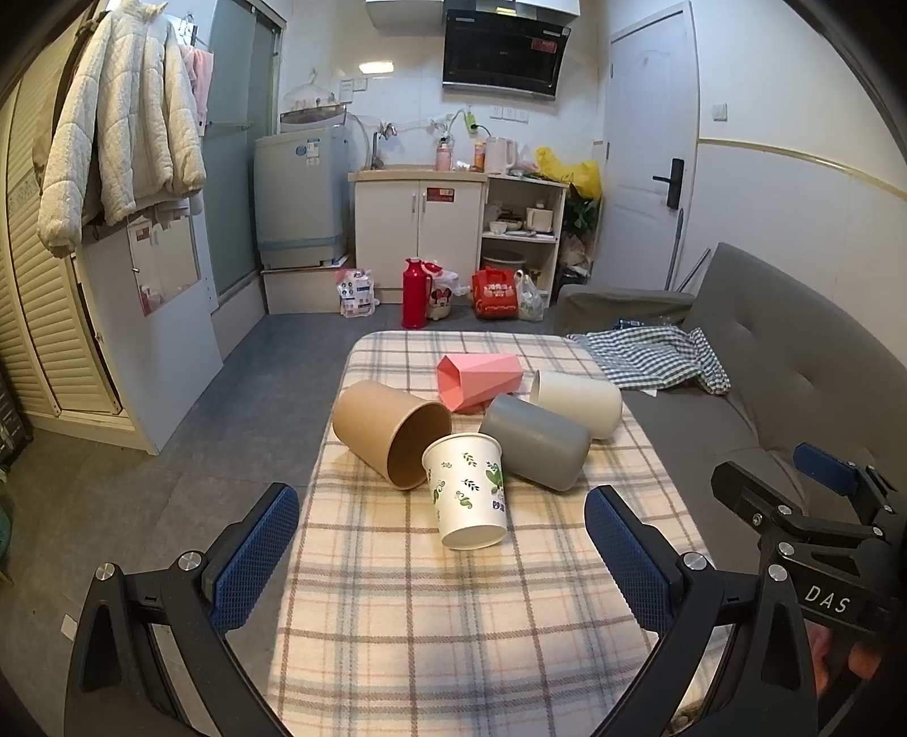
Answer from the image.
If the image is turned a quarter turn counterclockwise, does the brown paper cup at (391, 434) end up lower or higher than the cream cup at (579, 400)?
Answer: lower
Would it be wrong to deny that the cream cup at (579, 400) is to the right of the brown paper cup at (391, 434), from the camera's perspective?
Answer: yes
